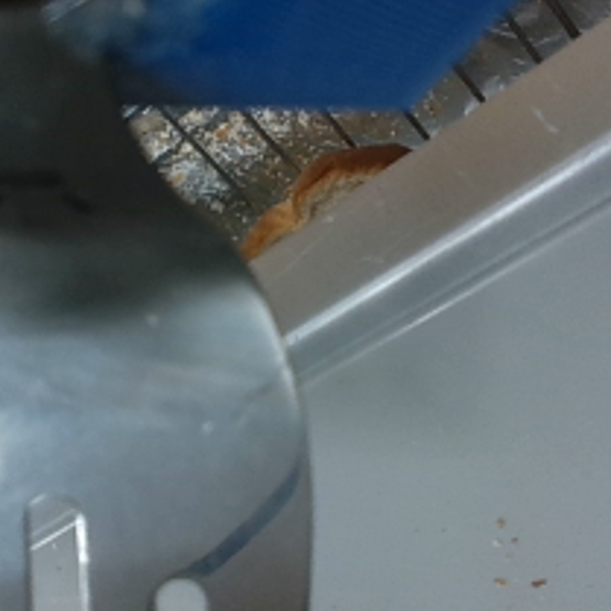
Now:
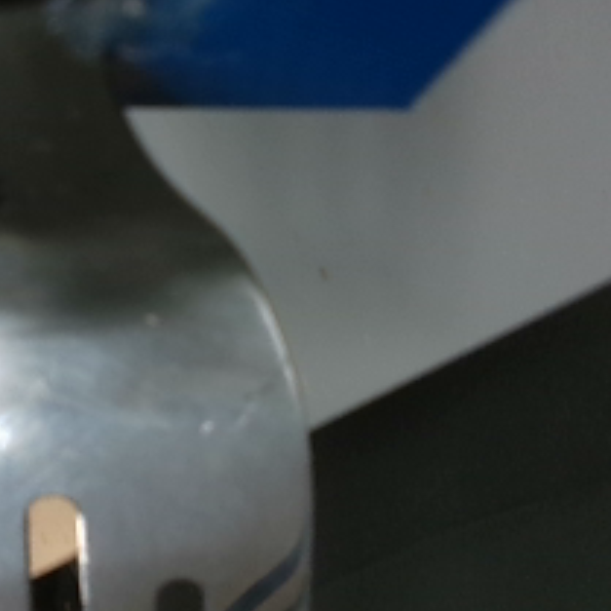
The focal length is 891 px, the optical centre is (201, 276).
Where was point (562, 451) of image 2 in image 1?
out of view
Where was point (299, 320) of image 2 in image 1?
out of view
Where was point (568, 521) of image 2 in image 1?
out of view
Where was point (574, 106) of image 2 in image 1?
out of view
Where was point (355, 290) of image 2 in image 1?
out of view
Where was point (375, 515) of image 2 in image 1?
out of view
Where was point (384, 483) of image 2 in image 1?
out of view
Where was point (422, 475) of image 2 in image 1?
out of view
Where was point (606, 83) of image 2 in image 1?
out of view
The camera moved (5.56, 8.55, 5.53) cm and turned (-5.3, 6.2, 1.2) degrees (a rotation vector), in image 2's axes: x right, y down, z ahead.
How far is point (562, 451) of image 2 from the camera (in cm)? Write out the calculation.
In image 1: out of view, so can't triangulate
Depth by eye ≈ 34.0 cm
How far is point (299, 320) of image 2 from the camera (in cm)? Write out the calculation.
In image 1: out of view, so can't triangulate
Depth by eye ≈ 19.9 cm
